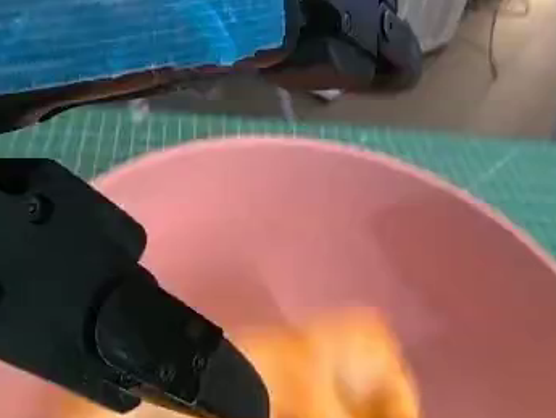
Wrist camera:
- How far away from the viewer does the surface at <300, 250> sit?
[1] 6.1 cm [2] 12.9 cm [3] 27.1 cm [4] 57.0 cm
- [3] 27.1 cm
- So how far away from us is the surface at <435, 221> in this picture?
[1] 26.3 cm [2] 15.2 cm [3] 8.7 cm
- [1] 26.3 cm
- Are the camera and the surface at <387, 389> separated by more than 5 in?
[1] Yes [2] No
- [1] Yes
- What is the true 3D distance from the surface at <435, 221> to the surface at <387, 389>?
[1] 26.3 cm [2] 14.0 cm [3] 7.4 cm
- [3] 7.4 cm
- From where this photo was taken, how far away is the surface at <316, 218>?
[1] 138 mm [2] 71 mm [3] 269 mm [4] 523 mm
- [3] 269 mm
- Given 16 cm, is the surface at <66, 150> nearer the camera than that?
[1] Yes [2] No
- [2] No
